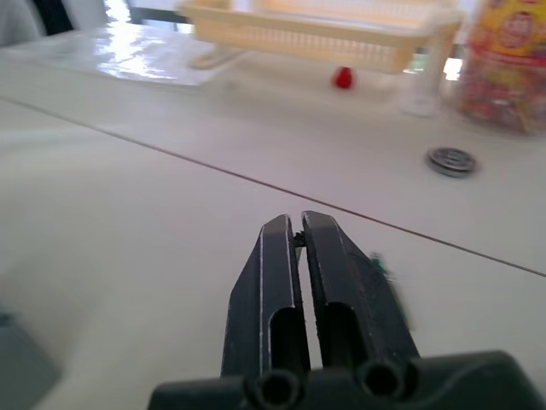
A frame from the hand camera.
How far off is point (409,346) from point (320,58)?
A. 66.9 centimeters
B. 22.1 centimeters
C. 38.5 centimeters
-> C.
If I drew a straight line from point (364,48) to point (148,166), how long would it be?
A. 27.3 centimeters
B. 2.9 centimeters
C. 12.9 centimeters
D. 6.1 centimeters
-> A.
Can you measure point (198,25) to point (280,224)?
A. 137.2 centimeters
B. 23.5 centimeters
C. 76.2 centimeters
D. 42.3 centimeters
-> D.
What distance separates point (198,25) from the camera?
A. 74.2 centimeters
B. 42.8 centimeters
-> B.
